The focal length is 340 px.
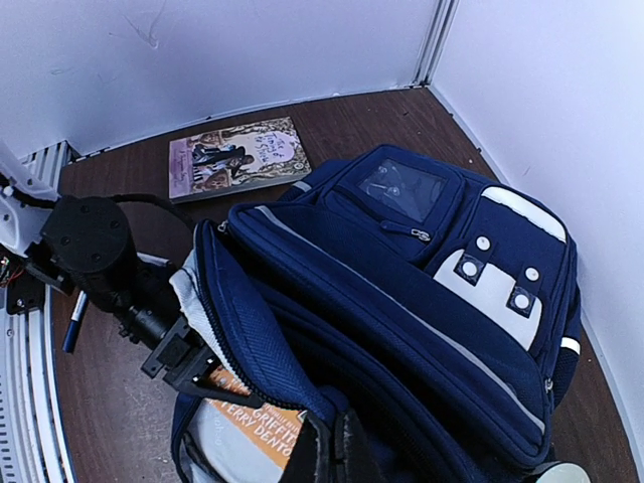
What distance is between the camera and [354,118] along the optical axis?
1.805ft

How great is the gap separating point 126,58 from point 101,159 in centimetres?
16.9

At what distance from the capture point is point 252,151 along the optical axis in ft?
1.575

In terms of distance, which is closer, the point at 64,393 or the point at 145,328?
the point at 145,328

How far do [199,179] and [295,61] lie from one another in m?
0.271

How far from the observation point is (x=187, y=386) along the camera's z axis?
0.829 feet

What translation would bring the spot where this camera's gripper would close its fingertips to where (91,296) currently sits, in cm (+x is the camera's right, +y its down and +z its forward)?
(-18.3, -1.1, 12.4)

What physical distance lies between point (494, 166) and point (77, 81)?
715mm

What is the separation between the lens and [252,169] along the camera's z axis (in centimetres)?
46.0

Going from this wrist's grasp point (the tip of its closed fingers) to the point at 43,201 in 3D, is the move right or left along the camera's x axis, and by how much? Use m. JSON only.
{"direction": "left", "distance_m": 0.229}

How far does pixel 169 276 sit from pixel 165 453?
20.5 centimetres

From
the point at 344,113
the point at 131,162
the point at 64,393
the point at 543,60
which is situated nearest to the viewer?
the point at 64,393

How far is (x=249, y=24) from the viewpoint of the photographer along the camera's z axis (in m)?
0.447

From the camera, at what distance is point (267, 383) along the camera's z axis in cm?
9.4

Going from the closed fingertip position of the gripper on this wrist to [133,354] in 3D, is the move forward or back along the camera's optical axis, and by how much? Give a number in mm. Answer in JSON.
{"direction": "forward", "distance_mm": 242}

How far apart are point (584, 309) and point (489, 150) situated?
31.9cm

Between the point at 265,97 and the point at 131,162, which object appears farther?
the point at 265,97

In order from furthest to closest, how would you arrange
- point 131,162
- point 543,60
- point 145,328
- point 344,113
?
1. point 344,113
2. point 131,162
3. point 543,60
4. point 145,328

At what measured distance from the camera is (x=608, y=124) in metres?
0.319

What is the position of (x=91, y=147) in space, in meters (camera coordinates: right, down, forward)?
(-0.437, -0.170, 0.512)

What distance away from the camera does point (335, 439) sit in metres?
0.073

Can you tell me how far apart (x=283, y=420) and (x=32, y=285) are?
378 millimetres

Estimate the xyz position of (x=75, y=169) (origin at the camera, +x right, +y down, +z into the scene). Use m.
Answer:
(-0.417, -0.116, 0.453)

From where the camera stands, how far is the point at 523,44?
40.2 cm

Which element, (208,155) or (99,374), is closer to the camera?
(99,374)

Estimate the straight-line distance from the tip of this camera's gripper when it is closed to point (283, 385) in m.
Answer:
0.019

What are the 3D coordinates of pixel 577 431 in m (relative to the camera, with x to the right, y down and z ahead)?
(0.338, 0.259, 0.324)
